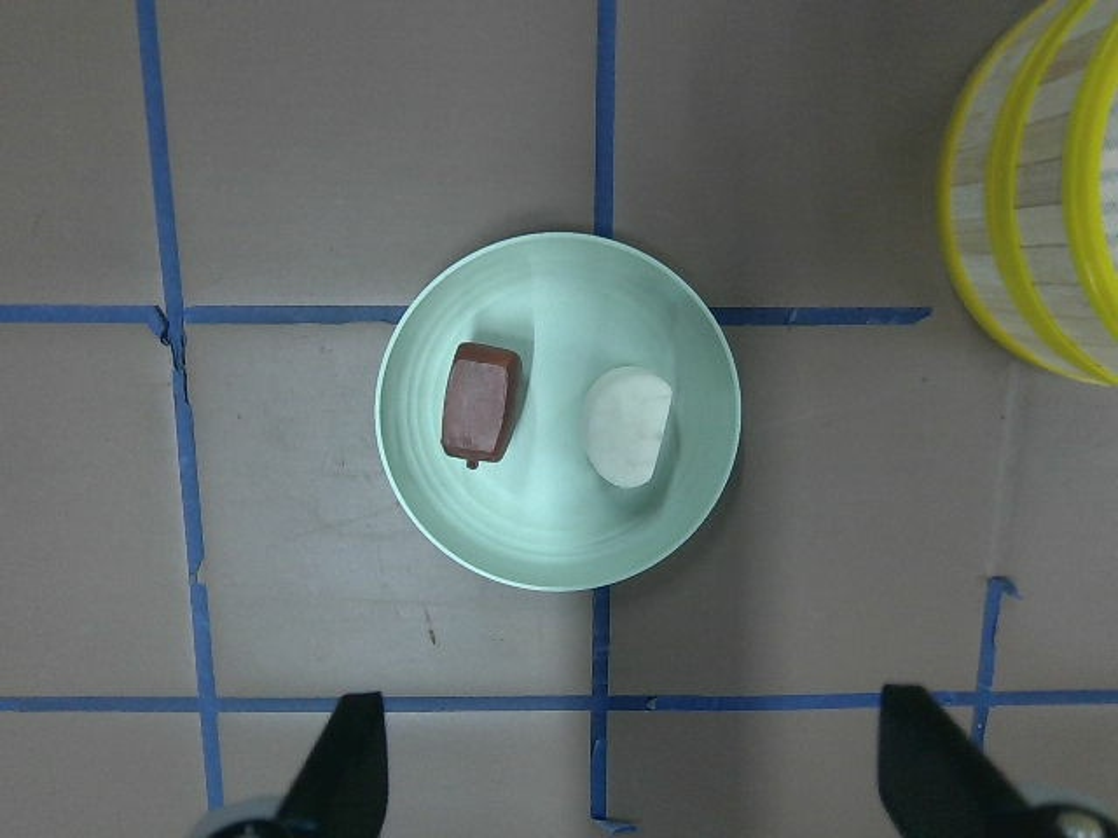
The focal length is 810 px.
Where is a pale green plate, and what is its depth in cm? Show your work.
Location: (587, 306)
Edge pixels: (431, 539), (685, 284)
Size in pixels = √((685 − 431)² + (539 − 284)²) = 360 px
Physical size ≈ 19.7 cm
Depth = focal length × physical size ÷ size in pixels = 810 × 19.7 ÷ 360 = 44.3 cm
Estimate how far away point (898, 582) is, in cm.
49.0
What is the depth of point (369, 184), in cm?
43.8
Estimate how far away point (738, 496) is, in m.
0.48
